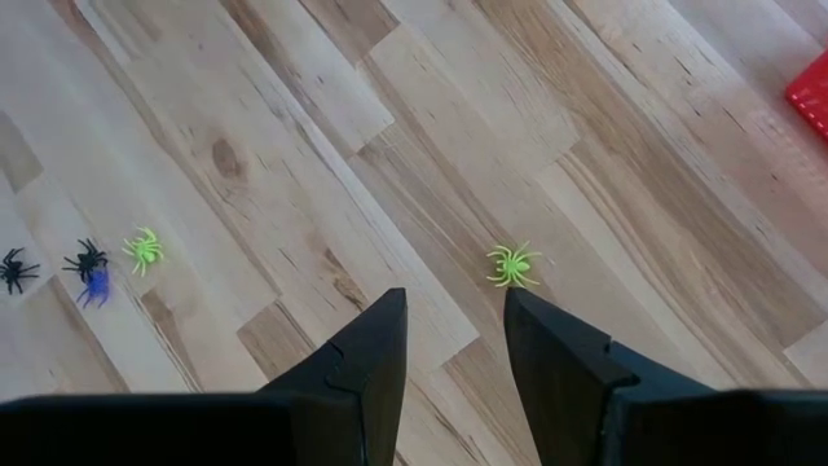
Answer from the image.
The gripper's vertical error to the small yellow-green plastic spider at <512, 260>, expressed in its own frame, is 54 mm down.
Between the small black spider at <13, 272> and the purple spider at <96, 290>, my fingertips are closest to the purple spider.
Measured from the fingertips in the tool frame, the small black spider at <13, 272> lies 317 mm to the left, 81 mm down and 186 mm forward.
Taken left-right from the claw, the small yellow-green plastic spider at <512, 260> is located 47 mm to the right.
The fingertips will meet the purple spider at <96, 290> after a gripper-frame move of 247 mm to the left, 89 mm down and 173 mm forward.
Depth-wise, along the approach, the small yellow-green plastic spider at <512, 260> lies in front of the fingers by 147 mm.
